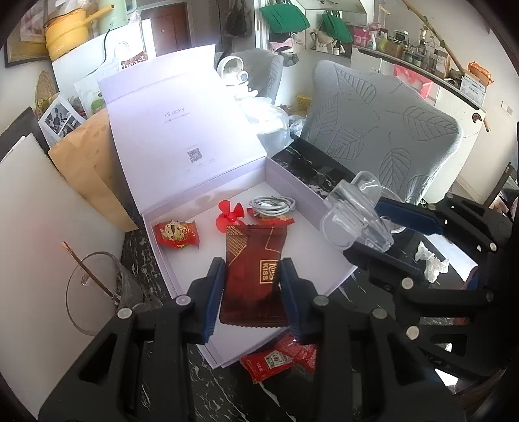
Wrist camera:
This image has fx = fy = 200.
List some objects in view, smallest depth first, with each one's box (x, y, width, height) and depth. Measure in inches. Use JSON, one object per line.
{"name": "red snack packet", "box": [219, 225, 68, 102], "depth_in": 4.3}
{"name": "red snack packet", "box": [240, 349, 54, 35], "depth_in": 6.6}
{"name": "red snack packet", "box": [274, 333, 43, 40], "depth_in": 6.7}
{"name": "brown paper bag", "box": [49, 109, 89, 123], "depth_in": 8.7}
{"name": "red snack packet", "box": [153, 221, 46, 28], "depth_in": 10.5}
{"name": "coiled white cable", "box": [249, 196, 47, 21], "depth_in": 10.7}
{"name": "red snack packet", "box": [247, 207, 48, 20], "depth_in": 11.0}
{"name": "red plastic fan", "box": [216, 200, 29, 33], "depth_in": 11.1}
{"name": "white cardboard box", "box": [100, 46, 255, 321], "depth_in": 11.3}
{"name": "grey upholstered chair", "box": [301, 61, 161, 143], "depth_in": 15.9}
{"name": "grey upholstered chair", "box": [233, 48, 50, 56], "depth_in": 20.7}

